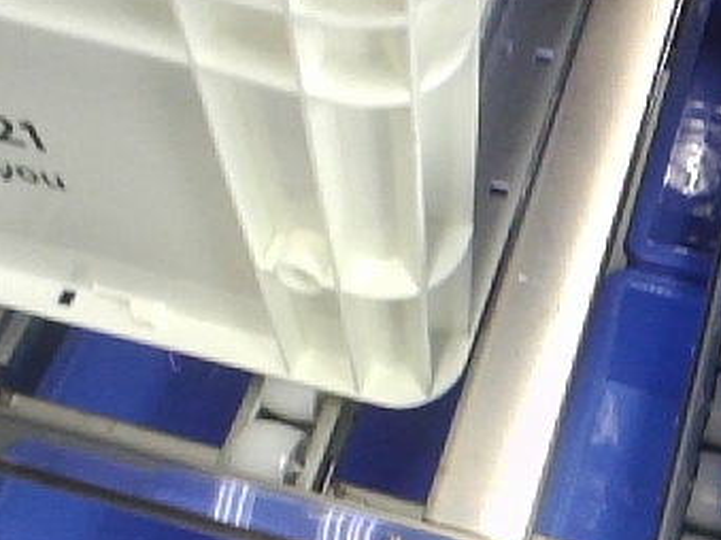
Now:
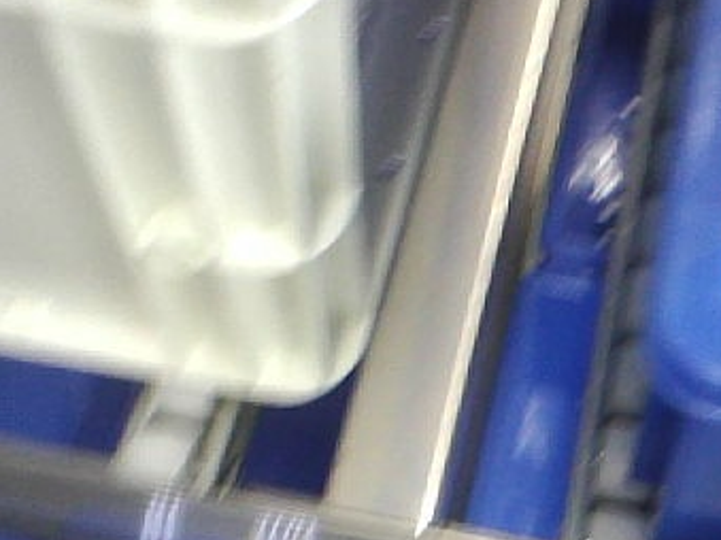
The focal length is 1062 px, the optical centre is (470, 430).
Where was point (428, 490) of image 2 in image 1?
[525, 507]
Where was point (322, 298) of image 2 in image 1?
[429, 318]
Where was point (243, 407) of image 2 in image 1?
[346, 403]
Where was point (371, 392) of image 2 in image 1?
[469, 410]
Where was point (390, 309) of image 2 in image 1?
[492, 326]
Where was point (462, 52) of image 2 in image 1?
[578, 60]
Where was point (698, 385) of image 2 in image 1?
out of view
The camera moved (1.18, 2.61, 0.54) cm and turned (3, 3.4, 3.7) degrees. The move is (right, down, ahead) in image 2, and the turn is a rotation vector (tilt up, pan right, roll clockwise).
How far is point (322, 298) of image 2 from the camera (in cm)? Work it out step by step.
Match in image 1: (429, 318)
Lens distortion: small
Without the rotation = (429, 318) rotated by (-3, -3.4, -3.7) degrees = (361, 378)
Disparity in y = 378 - 298 = 80 px
Pixels from centre = 378 - 430 = -52 px
Depth = (focal length * move down - pixels from centre * move ahead) / disparity = (1062 * 2.61 - (-52) * 0.54) / 80 = (2771.82 - (-28.08)) / 80 = 2799.9 / 80 = 35.0 cm
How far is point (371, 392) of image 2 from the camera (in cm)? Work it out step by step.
Match in image 1: (469, 410)
Lens distortion: small
Without the rotation = (469, 410) rotated by (-3, -3.4, -3.7) degrees = (406, 468)
Disparity in y = 468 - 392 = 76 px
Pixels from centre = 468 - 430 = 38 px
Depth = (focal length * move down - pixels from centre * move ahead) / disparity = (1062 * 2.61 - 38 * 0.54) / 76 = (2771.82 - 20.52) / 76 = 2751.3 / 76 = 36.2 cm
